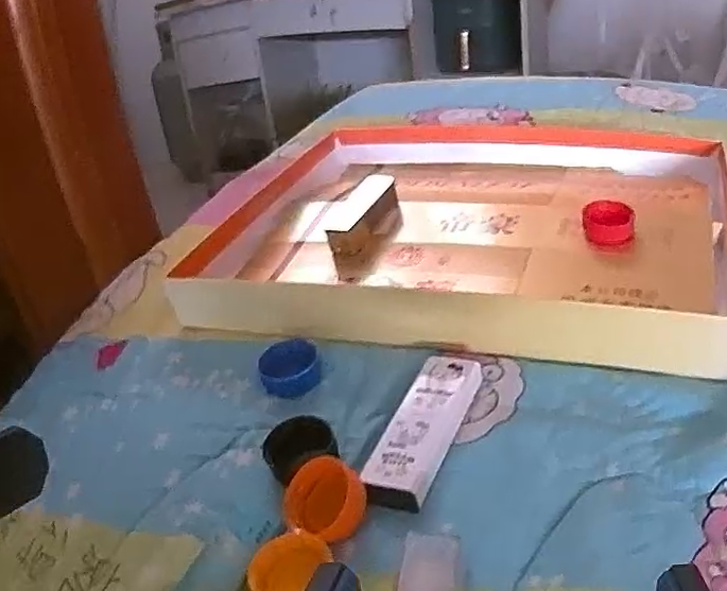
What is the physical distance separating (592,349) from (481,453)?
0.235ft

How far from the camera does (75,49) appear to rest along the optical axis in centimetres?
39.7

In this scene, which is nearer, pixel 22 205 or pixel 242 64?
pixel 22 205

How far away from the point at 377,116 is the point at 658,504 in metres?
0.541

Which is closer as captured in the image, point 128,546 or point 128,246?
point 128,546

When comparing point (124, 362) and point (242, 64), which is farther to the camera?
point (242, 64)

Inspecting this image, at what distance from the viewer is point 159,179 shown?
272.3 centimetres

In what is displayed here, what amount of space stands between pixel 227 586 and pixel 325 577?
121 millimetres

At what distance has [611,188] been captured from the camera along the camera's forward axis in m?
0.418

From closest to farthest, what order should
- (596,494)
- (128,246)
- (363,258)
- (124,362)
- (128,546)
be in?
1. (596,494)
2. (128,546)
3. (124,362)
4. (363,258)
5. (128,246)

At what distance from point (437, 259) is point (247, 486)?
6.87 inches

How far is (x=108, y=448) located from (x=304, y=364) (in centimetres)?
10.5

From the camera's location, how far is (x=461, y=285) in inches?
13.68

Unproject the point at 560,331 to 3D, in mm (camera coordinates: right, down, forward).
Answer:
(85, 15, 275)

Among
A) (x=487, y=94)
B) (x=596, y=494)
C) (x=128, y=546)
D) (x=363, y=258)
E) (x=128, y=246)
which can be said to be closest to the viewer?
(x=596, y=494)

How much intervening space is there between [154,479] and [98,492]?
29 millimetres

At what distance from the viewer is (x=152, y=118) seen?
2826mm

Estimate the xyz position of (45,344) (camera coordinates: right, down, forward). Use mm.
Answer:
(-217, 23, 405)

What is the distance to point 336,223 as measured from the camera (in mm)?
397

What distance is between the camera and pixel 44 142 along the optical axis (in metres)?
0.391

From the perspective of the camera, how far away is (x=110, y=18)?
8.760 ft

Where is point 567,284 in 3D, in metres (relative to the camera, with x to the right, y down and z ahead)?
(0.105, -0.007, 0.330)

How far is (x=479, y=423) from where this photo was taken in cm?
26.2
